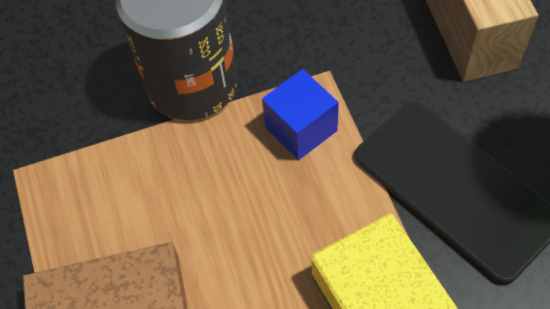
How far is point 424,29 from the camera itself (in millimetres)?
632

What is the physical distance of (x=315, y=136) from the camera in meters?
0.56

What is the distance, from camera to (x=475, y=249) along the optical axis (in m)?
0.52

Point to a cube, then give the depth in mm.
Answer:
(300,114), 547 mm

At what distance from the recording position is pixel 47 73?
0.63 meters

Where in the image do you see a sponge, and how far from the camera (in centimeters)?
(390,304), 47.4 centimeters

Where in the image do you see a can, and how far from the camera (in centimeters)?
(179,36), 50.4 centimeters

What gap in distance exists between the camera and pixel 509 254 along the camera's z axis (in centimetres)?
51.8

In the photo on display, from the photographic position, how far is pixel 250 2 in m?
0.66

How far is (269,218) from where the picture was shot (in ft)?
1.81
